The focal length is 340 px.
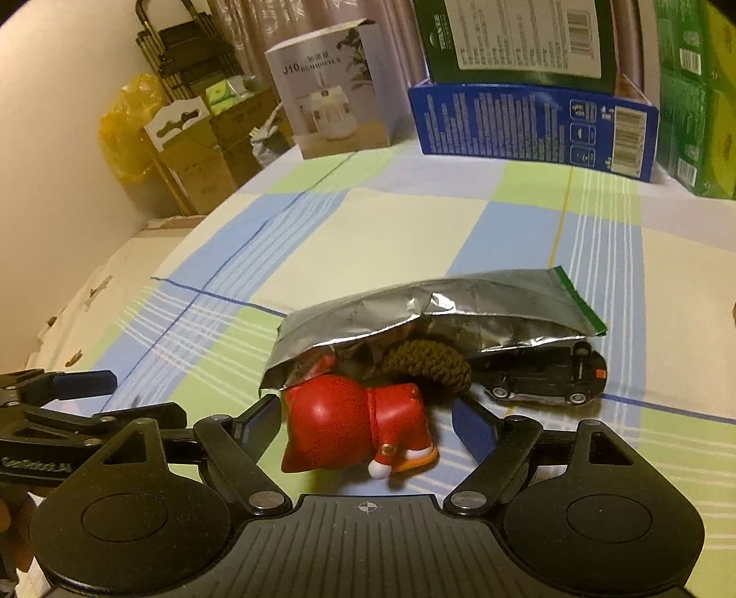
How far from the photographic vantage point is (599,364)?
0.14 meters

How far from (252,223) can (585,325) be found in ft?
1.15

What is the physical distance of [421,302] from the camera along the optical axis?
0.16 meters

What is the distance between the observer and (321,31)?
33.1 cm

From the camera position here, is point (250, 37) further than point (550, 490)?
Yes

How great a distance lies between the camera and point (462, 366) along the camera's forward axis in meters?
0.15

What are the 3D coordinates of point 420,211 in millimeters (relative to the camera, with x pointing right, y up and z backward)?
(50, 99, -304)

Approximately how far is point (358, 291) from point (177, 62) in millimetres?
1759

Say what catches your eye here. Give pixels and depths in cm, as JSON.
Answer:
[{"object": "red toy figurine", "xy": [350, 423], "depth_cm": 13.4}, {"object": "black toy car", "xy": [548, 382], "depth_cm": 14.9}, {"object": "crumpled silver foil bag", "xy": [414, 308], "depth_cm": 15.7}]

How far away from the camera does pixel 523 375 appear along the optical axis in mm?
155

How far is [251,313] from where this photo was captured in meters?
0.27

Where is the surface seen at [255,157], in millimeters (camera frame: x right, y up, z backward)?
(-354, 515, -974)

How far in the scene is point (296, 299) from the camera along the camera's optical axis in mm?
265

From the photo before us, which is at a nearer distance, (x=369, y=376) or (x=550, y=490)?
(x=550, y=490)

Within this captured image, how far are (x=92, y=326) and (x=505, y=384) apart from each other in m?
1.26

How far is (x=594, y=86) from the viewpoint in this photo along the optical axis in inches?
8.78

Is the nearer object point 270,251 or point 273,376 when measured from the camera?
point 273,376

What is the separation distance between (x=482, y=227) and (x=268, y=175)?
34.5 cm
